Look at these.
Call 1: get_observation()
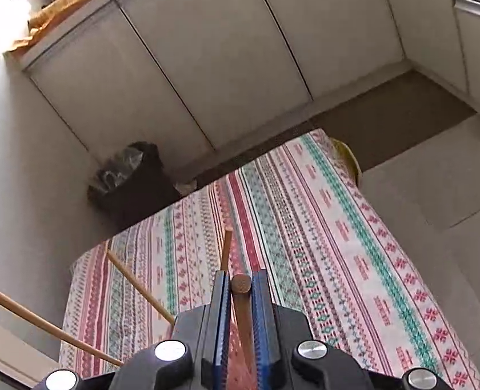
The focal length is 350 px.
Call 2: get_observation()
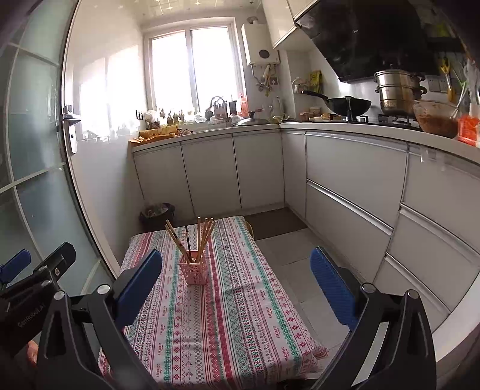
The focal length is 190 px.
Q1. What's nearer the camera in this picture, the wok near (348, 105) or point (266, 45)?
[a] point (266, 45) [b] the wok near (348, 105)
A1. b

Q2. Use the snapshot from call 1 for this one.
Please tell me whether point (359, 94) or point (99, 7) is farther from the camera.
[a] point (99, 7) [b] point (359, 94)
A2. b

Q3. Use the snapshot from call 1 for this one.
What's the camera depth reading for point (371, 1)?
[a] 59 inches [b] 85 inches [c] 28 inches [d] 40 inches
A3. d

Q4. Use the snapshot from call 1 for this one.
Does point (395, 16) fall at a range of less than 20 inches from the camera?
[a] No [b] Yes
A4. a

